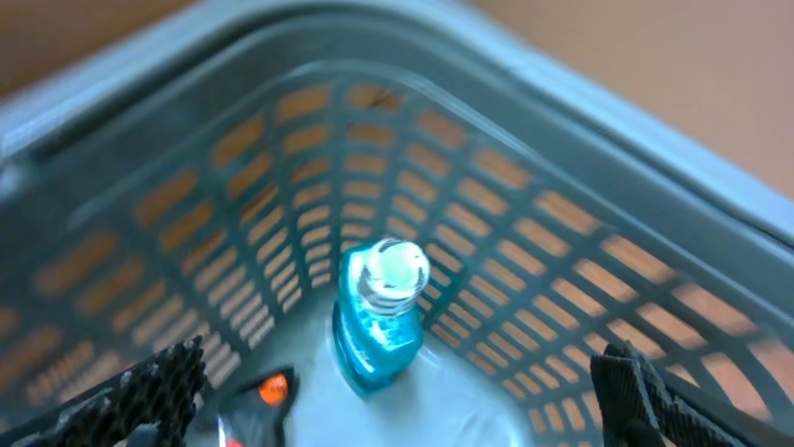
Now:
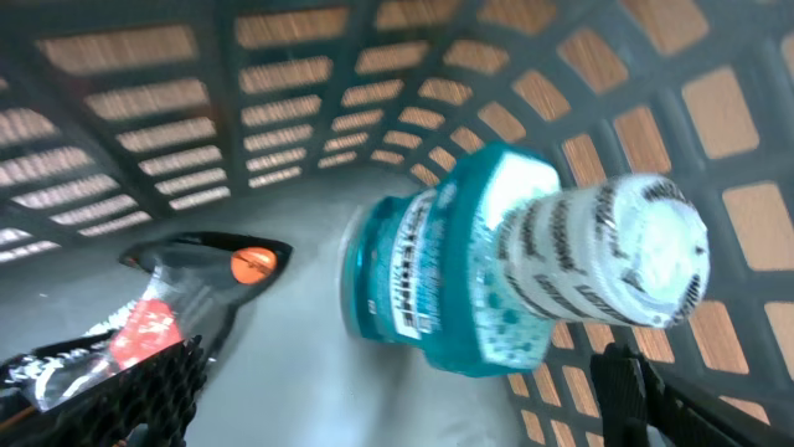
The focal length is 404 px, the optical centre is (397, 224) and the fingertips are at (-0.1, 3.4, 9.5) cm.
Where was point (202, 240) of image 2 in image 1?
[237, 391]
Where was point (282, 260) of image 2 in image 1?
[289, 375]
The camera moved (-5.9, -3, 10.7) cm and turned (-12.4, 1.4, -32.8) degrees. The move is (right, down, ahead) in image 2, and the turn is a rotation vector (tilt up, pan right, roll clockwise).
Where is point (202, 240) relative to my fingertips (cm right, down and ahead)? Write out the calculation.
Match in image 1: (237, 391)
Lens distortion: small
With the camera's turn undone = (237, 391) rotated by (12.4, -1.4, 32.8) degrees = (192, 191)
Shift in y = 191 - 240 = -49 px
Pixels from centre = 191 - 224 = -33 px
Depth = (focal length * move down - pixels from centre * move ahead) / shift = (404 * (-3) - (-33) * 10.7) / (-49) = (-1212 - (-353.1)) / (-49) = -858.9 / (-49) = 17.5 cm
Right of the camera = (x - centre x) * depth / focal length = (202 - 397) * 17.5 / 404 = -8.4 cm
Down from the camera = (y - centre y) * depth / focal length = (240 - 224) * 17.5 / 404 = 0.7 cm
Offset = (right, down, depth) - fingertips = (-8.4, 0.7, 17.5) - (-0.1, 3.4, 9.5) = (-8.3, -2.7, 8.0) cm
Would closing now pinch that exact spot? no
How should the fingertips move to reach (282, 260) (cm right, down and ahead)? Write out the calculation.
Match in image 1: (289, 375)
Lens distortion: small
With the camera's turn undone = (289, 375) rotated by (12.4, -1.4, 32.8) degrees = (244, 206)
Shift in y = 206 - 260 = -54 px
Pixels from centre = 206 - 224 = -18 px
Depth = (focal length * move down - pixels from centre * move ahead) / shift = (404 * (-3) - (-18) * 10.7) / (-54) = (-1212 - (-192.6)) / (-54) = -1019.4 / (-54) = 18.9 cm
Right of the camera = (x - centre x) * depth / focal length = (282 - 397) * 18.9 / 404 = -5.4 cm
Down from the camera = (y - centre y) * depth / focal length = (260 - 224) * 18.9 / 404 = 1.7 cm
Offset = (right, down, depth) - fingertips = (-5.4, 1.7, 18.9) - (-0.1, 3.4, 9.5) = (-5.3, -1.7, 9.4) cm
Would closing now pinch that exact spot? no
